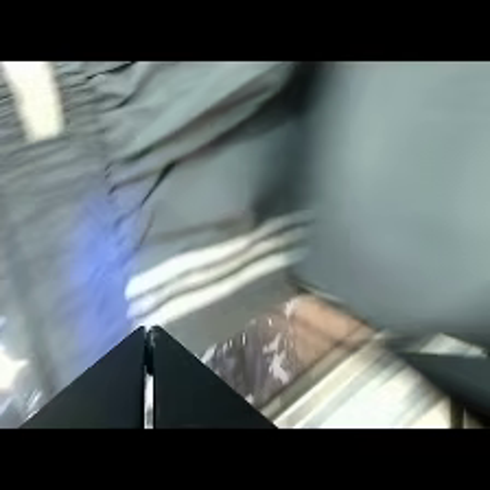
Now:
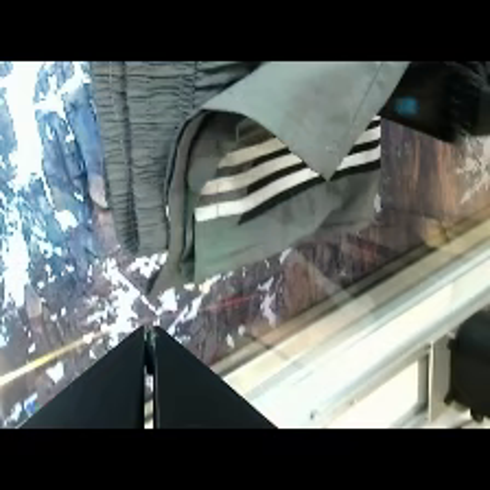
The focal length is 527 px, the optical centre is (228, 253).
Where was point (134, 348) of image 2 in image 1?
on the gripper
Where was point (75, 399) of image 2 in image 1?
on the gripper
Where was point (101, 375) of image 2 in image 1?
on the gripper
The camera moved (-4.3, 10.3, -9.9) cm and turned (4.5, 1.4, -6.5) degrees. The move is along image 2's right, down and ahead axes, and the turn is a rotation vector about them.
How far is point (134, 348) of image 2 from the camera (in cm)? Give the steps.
Same point in image 1: it moves with the camera, so can't triangulate
Estimated depth: about 14.1 cm
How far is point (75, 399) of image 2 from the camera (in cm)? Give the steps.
Same point in image 1: it moves with the camera, so can't triangulate
Estimated depth: about 10.9 cm
